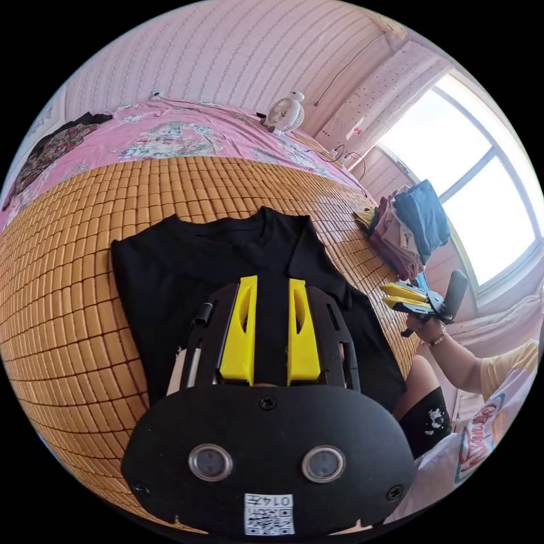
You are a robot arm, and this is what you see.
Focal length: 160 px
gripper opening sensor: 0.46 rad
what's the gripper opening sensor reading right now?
0.46 rad

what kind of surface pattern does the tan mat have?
It has a grid of small rectangular tiles separated by dark lines.

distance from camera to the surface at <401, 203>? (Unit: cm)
I'd say 39.5 cm.

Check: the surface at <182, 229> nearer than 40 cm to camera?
yep

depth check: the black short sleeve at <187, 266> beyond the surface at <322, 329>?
yep

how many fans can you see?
Just one

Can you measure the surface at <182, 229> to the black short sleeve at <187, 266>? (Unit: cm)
roughly 6.5 cm

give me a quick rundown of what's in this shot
A fisheye view of a black shirt laid out on a tan tiled mat, with a black and yellow gripper in front, a person holding another gripper at the right, and a pile of folded clothes near a bright window.

